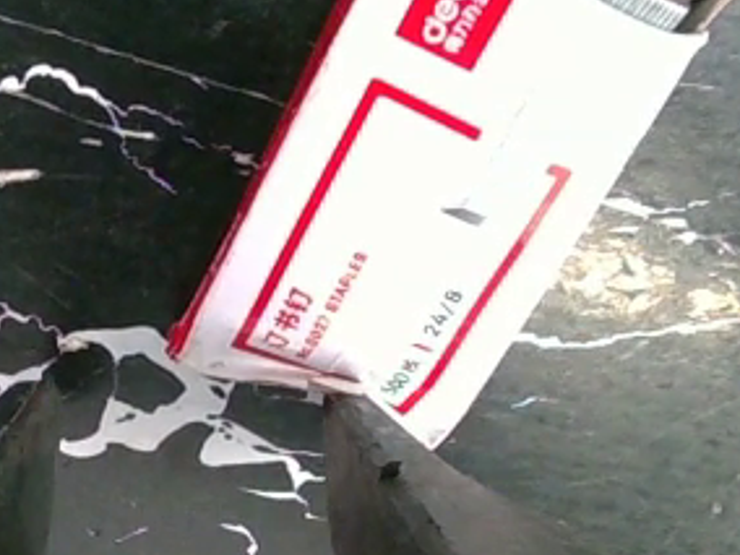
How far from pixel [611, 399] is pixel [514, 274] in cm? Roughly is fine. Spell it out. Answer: three centimetres
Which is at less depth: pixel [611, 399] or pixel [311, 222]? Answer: pixel [311, 222]
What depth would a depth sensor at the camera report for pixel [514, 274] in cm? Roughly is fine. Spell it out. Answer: thirteen centimetres
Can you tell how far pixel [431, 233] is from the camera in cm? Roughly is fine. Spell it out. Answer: thirteen centimetres
